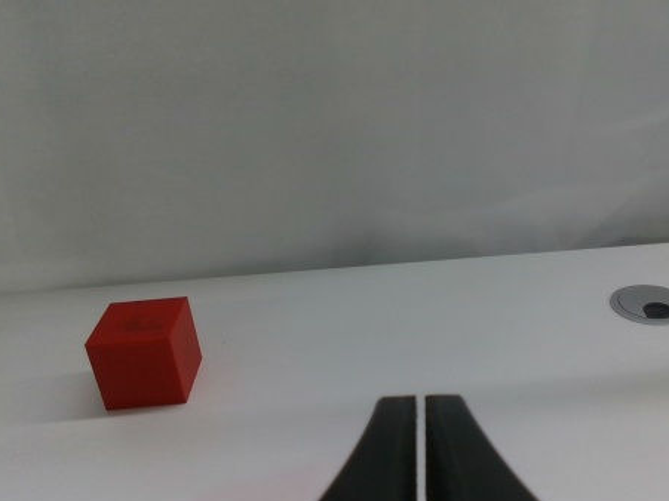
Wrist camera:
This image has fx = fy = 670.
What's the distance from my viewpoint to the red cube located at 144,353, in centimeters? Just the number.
40.8
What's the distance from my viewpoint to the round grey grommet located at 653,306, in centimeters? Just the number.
49.6
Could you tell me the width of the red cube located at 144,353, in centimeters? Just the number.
7.0
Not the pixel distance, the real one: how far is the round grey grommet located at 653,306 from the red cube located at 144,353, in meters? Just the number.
0.354
